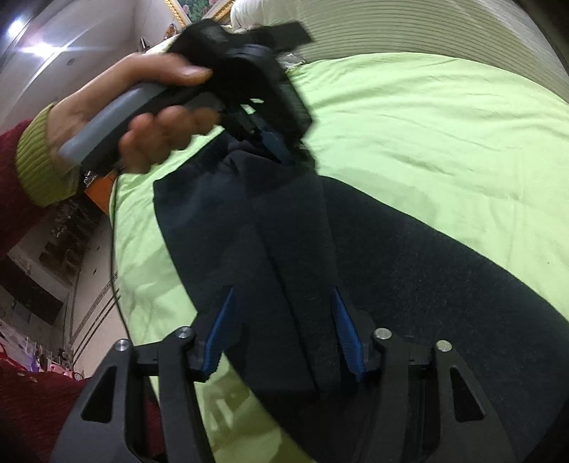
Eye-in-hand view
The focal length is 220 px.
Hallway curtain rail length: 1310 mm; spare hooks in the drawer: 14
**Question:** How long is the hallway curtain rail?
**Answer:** 1310 mm

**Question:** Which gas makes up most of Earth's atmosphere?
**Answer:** Nitrogen

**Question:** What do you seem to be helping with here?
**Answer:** It looks like a dark piece of fabric is being handled, perhaps to straighten or fold it.

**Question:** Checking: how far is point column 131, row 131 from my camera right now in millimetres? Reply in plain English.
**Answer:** The depth of point column 131, row 131 is 107 mm.

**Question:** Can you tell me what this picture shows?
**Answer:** A person's hand holds a black device over dark fabric spread on a pale green surface, with black gripper fingers in the foreground.

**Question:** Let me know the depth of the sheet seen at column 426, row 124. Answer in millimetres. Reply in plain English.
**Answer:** The camera is separated from the sheet seen at column 426, row 124 by 218 mm.

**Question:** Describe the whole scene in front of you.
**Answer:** Dark fabric lies in folds across a pale green covering, with a lighter ribbed cloth along the top. A hand reaching in from the left holds a black device over the fabric, and black gripper fingers show at the bottom. Red clothing and a blurry part of the room are visible on the left.

